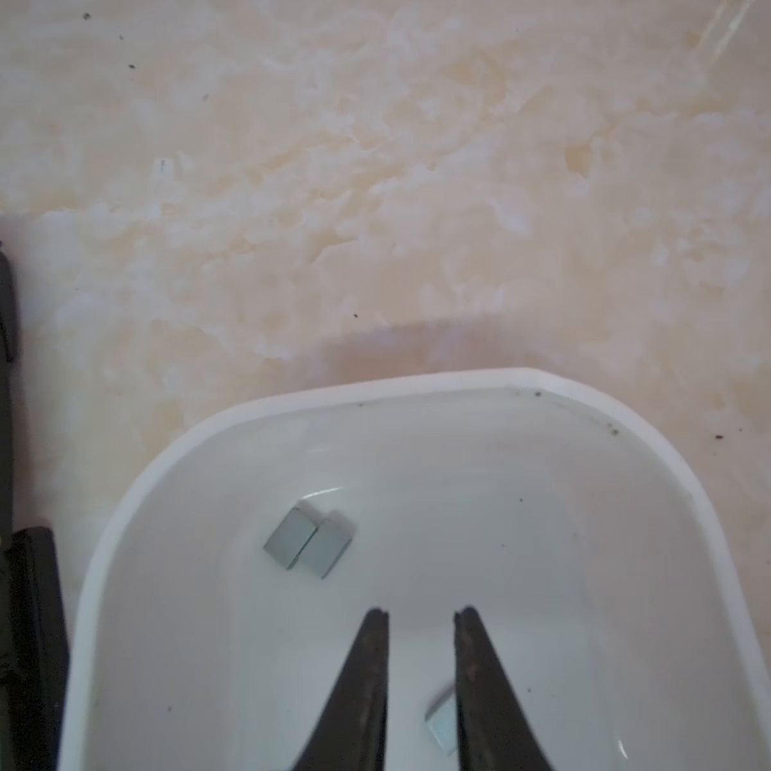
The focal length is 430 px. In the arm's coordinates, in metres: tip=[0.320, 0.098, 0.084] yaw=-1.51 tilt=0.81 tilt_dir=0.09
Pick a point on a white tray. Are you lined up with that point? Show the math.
White tray: at (406, 387)
Going straight down, the gripper lands at: (420, 597)
Error right in the image: about -0.003 m
Error up in the image: about 0.056 m
Image right, in the arm's axes = (cos(yaw), sin(yaw)) = (cos(-1.51), sin(-1.51)) = (0.061, -0.998)
Image up, in the arm's axes = (-sin(yaw), cos(yaw)) = (0.998, 0.061)
Move = error right * image right + error up * image up = -0.003 * (0.061, -0.998) + 0.056 * (0.998, 0.061) = (0.056, 0.006) m
New position = tip + move = (0.320, 0.098) + (0.056, 0.006) = (0.376, 0.104) m
Distance to move = sqrt(0.056^2 + 0.006^2) = 0.056 m
Lined up (within 0.02 m)? 0.056 >= 0.02, so no
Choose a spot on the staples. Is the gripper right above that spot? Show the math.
Staples: at (302, 534)
Going straight down, the gripper lands at: (420, 597)
Error right in the image: about -0.045 m
Error up in the image: about 0.022 m
Image right, in the arm's axes = (cos(yaw), sin(yaw)) = (cos(-1.51), sin(-1.51)) = (0.061, -0.998)
Image up, in the arm's axes = (-sin(yaw), cos(yaw)) = (0.998, 0.061)
Move = error right * image right + error up * image up = -0.045 * (0.061, -0.998) + 0.022 * (0.998, 0.061) = (0.019, 0.046) m
New position = tip + move = (0.320, 0.098) + (0.019, 0.046) = (0.339, 0.144) m
Distance to move = sqrt(0.019^2 + 0.046^2) = 0.050 m
Lined up (within 0.02 m)? 0.050 >= 0.02, so no
